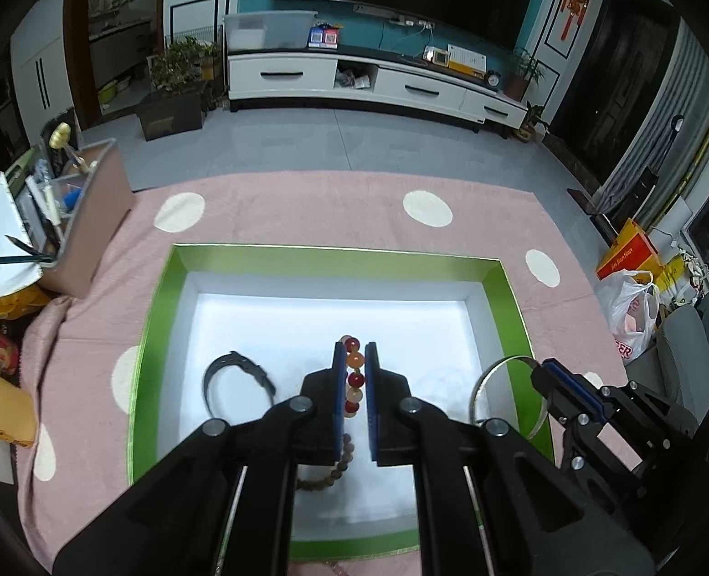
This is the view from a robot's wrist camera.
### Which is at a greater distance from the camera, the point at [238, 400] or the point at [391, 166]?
point at [391, 166]

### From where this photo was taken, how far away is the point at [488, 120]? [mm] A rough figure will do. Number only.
1711

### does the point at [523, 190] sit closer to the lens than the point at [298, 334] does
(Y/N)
N.

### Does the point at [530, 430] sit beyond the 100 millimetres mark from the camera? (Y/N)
Y.

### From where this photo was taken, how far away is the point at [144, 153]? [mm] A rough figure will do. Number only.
1016

